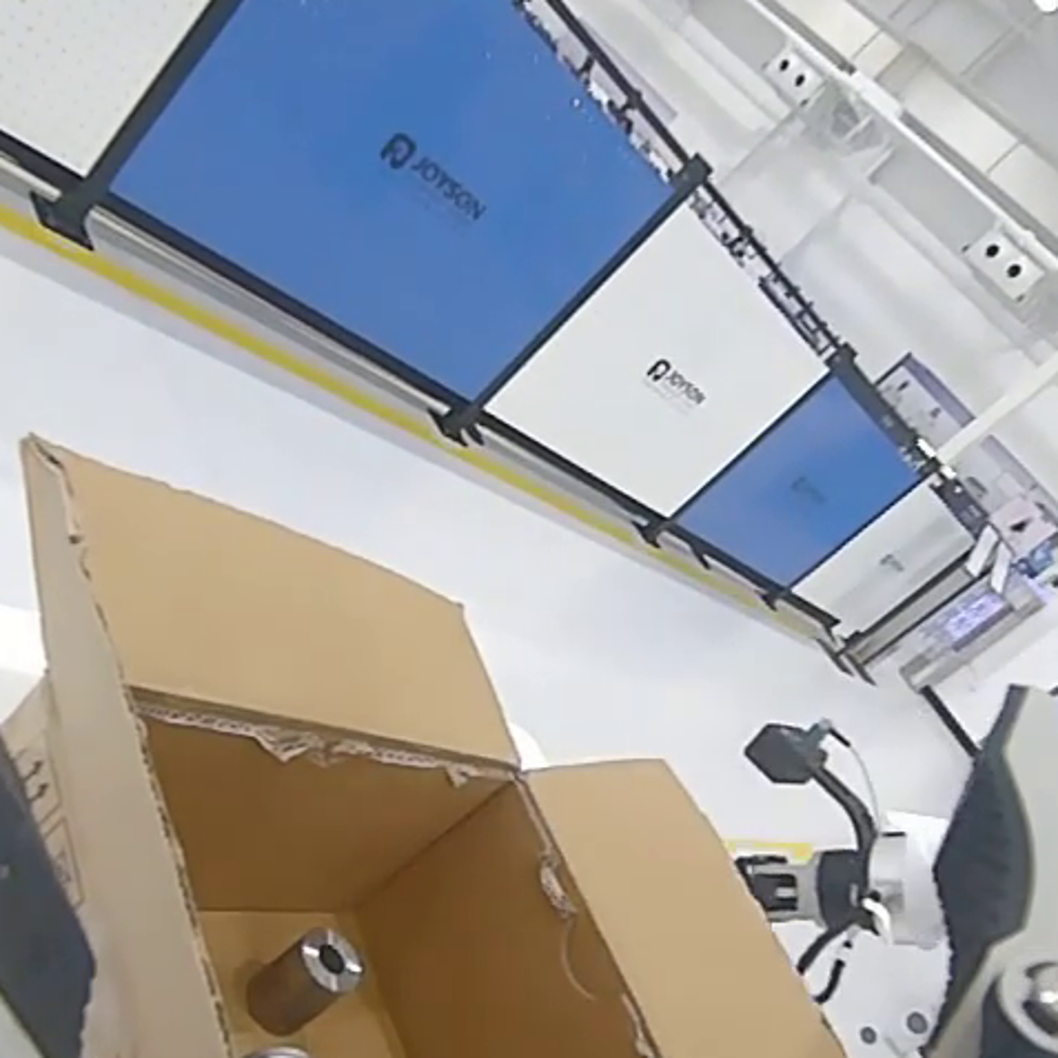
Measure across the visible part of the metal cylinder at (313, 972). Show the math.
True size ≈ 6.5 cm
Edge pixels: (253, 1019), (350, 945)
Apparent size = √((350 - 253)² + (1019 - 945)²) = 122 px
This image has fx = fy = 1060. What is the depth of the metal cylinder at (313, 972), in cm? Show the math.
Distance = focal length × true size / apparent size = 1060 × 6.5 / 122 = 56.5 cm
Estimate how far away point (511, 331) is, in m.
3.306
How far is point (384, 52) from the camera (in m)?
2.479
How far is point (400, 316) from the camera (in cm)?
310.3
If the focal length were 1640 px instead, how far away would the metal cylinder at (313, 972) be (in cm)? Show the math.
Distance = focal length × true size / apparent size = 1640 × 6.5 / 122 = 87.4 cm
